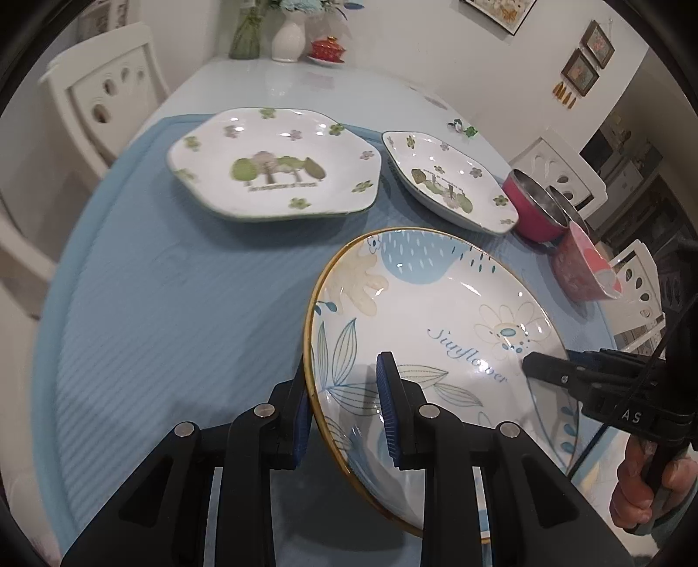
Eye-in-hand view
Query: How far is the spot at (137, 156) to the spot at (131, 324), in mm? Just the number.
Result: 200
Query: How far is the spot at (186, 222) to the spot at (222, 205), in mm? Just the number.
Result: 40
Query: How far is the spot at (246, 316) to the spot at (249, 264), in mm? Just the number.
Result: 39
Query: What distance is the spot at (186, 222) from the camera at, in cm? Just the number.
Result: 17.5
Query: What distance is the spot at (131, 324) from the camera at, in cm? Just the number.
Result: 12.7
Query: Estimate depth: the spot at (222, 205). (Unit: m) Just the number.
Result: 0.164
